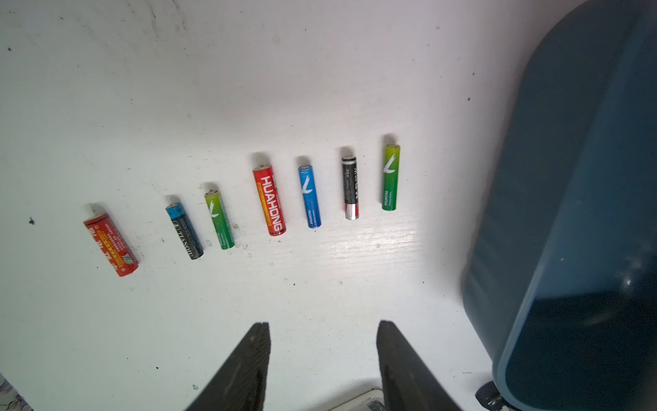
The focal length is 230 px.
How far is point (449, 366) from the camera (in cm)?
23.6
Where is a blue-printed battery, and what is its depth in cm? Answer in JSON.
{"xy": [306, 177], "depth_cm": 15.7}
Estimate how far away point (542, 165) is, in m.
0.12
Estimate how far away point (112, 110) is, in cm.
15.2
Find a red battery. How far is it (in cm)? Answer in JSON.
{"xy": [108, 238], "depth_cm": 17.3}
